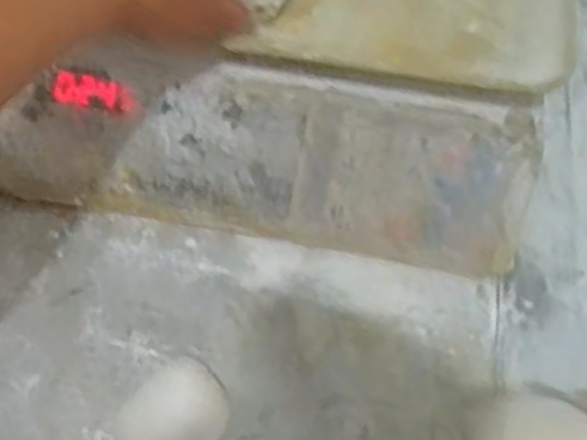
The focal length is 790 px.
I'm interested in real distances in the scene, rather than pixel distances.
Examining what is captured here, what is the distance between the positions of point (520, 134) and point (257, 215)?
0.522 ft

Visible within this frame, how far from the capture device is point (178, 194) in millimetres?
481

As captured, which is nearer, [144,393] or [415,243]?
[144,393]

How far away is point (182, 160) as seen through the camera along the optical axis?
0.473 meters

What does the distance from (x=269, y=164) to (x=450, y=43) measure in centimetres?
12.4

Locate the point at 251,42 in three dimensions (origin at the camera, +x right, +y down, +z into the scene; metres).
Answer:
(-0.024, -0.098, 0.430)

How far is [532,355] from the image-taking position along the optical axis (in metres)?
0.498

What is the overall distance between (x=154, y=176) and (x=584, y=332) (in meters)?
0.279

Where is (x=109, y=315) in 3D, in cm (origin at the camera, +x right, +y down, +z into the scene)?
(-11.2, 5.8, 46.9)

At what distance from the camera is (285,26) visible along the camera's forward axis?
17.55 inches

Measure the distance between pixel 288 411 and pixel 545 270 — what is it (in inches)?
7.39

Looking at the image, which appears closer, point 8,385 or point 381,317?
point 8,385

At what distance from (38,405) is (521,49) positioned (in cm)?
34.2

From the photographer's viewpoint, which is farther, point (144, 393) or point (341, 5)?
point (341, 5)

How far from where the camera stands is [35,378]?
0.449 meters

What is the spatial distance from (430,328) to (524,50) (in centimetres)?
17.1

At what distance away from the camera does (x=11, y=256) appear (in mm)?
475

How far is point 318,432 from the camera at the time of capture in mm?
463

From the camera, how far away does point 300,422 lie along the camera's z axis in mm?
463

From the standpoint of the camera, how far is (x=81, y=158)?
0.473 m

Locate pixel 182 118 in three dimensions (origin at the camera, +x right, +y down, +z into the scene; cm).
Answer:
(-6.7, -6.0, 46.3)
